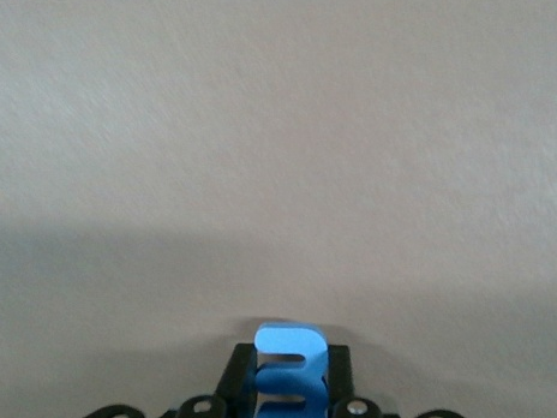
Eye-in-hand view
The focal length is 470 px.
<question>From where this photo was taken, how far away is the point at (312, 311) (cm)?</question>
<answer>roughly 17.3 cm</answer>
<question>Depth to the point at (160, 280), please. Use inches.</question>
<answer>roughly 7.0 in</answer>
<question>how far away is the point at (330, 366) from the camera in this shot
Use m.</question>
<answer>roughly 0.141 m</answer>
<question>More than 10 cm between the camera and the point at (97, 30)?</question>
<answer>yes</answer>
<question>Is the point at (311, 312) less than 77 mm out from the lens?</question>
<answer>no</answer>
